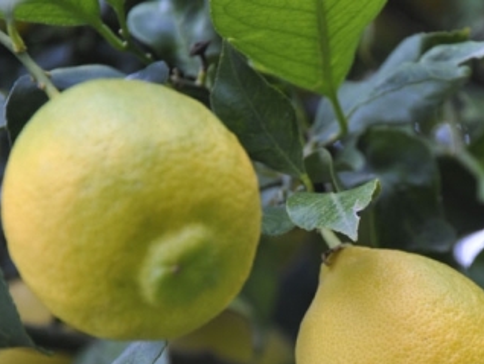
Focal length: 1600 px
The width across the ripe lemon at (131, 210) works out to 7.0 centimeters.
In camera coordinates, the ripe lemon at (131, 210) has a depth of 41.0 centimeters.
